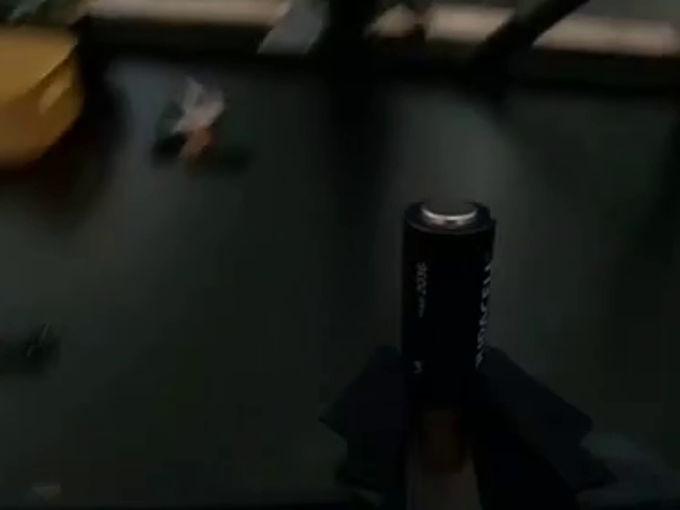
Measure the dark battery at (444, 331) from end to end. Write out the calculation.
Real size ≈ 3.3 cm
Endpoints: (442, 404), (450, 203)
Size in the image = √((450 - 442)² + (404 - 203)²) = 201 px
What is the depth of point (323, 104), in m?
0.53
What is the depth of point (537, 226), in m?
0.41
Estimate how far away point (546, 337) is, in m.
0.34
